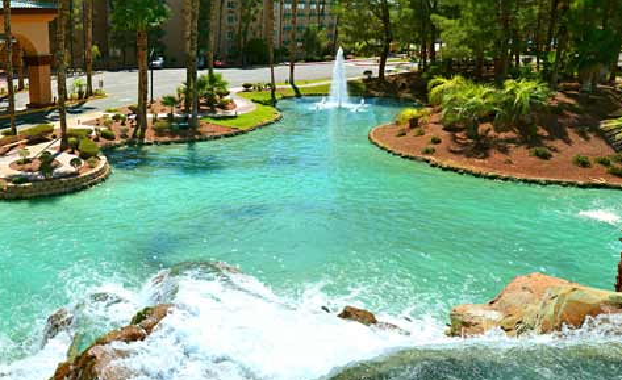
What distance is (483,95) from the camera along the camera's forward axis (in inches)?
1344

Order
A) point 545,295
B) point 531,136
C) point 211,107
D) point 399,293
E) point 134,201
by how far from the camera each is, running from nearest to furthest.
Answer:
1. point 545,295
2. point 399,293
3. point 134,201
4. point 531,136
5. point 211,107

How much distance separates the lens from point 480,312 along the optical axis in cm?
1385

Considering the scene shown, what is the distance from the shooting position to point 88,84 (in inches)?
1803

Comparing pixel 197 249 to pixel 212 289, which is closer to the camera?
pixel 212 289

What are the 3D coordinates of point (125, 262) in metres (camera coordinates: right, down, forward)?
(-5.67, 2.19, 18.19)

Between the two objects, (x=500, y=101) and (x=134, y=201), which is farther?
(x=500, y=101)

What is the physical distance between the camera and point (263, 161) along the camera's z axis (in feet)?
103

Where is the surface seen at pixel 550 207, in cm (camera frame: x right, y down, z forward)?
(941, 63, 2489)

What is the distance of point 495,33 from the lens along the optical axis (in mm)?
40830

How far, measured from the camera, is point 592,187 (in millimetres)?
27592

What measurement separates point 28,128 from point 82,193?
12.3m

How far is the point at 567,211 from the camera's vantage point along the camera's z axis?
2438 cm

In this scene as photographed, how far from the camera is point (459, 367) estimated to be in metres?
9.42

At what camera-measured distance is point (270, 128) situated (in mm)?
40309

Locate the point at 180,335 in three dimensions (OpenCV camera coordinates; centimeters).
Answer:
(-247, 273, 1137)

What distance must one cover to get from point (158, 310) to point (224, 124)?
27250 mm

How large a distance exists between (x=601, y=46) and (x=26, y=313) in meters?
35.3

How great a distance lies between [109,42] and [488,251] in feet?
222

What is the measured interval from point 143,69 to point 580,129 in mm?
24076

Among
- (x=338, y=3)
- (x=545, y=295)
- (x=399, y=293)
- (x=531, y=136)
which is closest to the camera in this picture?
(x=545, y=295)

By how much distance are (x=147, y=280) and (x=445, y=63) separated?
48.1 m

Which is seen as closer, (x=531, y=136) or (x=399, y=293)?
(x=399, y=293)
